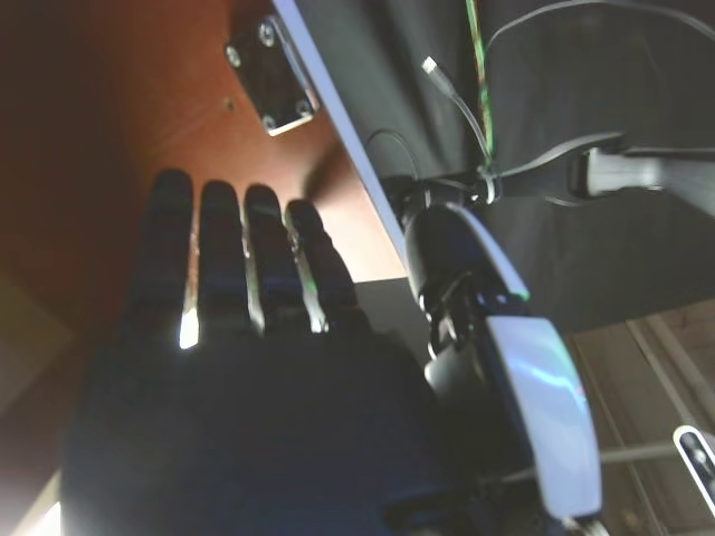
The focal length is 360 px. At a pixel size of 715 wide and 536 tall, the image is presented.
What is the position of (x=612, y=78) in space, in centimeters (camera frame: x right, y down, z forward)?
(47.2, -39.0, 63.1)

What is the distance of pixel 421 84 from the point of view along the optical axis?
669 millimetres

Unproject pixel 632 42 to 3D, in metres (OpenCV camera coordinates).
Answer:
(0.496, -0.445, 0.605)

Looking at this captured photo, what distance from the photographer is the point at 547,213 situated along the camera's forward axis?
0.757 m

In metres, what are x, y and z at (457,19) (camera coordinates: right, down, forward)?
(0.175, -0.478, 0.612)

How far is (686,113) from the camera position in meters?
0.646

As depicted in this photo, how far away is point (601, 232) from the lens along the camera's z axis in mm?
772

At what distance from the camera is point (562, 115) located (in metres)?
0.663

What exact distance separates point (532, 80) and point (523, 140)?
0.105 metres

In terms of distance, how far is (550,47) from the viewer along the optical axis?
61.7cm

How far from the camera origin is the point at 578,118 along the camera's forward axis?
663 mm

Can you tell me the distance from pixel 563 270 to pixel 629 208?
187mm

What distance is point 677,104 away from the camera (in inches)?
25.23

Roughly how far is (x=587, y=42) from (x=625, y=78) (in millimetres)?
101

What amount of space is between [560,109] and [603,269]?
38.2 centimetres

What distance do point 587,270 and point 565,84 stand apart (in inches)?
16.04

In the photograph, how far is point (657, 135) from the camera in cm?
66.6

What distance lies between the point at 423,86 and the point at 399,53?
2.94 inches
